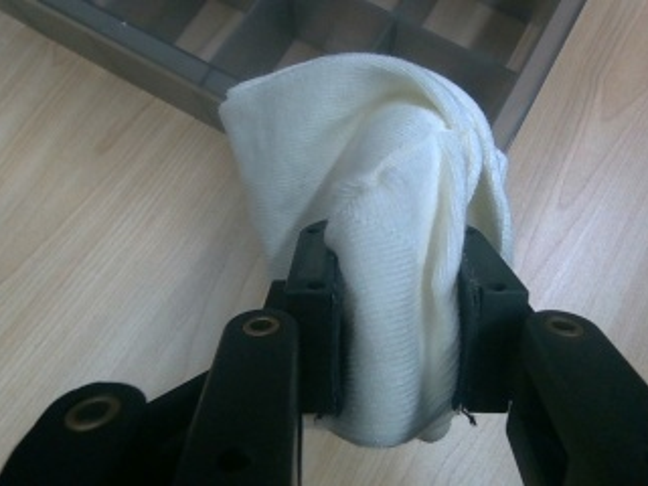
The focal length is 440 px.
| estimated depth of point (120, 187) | 23.4 centimeters |
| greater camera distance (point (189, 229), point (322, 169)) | Point (189, 229) |
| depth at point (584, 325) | 7.0 centimeters |
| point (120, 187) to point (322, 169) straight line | 16.5 centimeters |
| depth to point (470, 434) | 19.7 centimeters |
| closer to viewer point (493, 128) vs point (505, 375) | Point (505, 375) |
